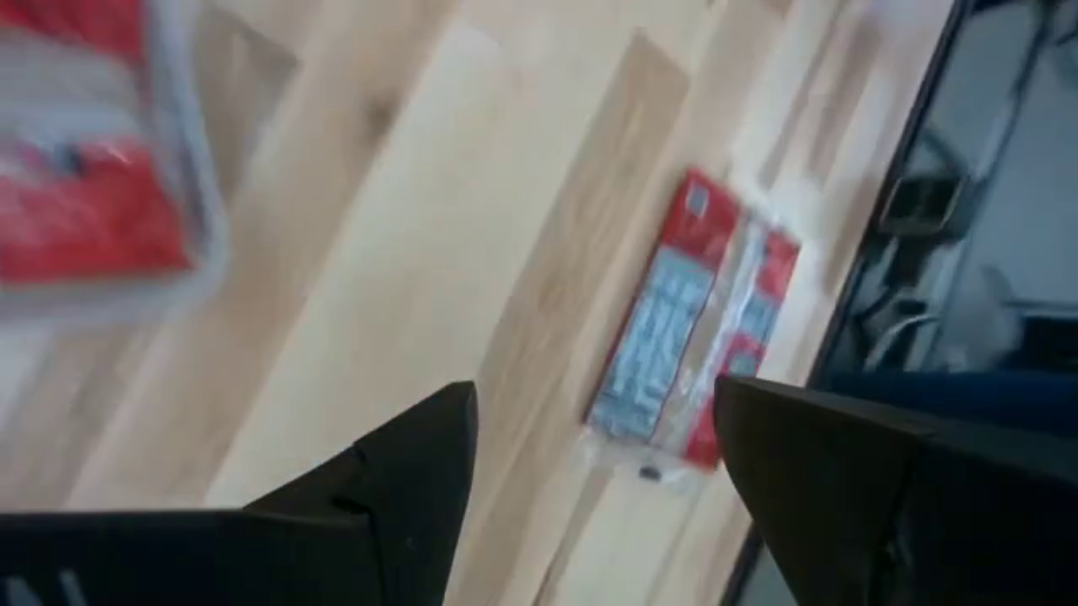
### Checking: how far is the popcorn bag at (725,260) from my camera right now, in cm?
about 34 cm

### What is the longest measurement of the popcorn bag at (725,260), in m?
about 0.16 m

